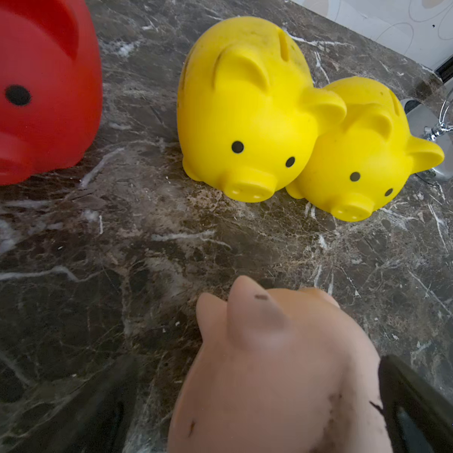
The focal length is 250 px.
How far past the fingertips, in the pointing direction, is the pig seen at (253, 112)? 3.6 inches
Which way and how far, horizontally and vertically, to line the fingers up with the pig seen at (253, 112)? 0.1 inches left, then 3.0 inches up
